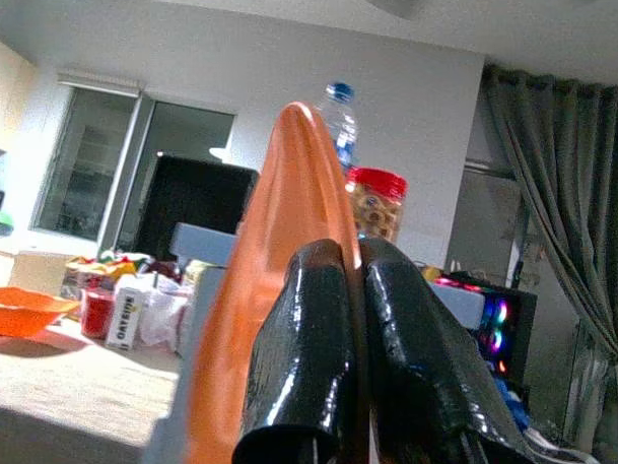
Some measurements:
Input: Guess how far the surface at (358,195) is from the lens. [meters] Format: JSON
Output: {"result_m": 0.605}
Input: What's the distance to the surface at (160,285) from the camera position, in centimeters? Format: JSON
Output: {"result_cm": 78.5}
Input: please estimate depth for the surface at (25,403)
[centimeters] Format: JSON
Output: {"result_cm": 45.3}
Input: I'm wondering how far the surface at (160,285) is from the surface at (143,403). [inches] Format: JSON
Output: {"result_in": 11.3}
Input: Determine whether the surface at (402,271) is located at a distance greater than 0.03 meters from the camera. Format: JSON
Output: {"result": true}
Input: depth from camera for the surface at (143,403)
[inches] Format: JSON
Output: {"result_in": 20.9}
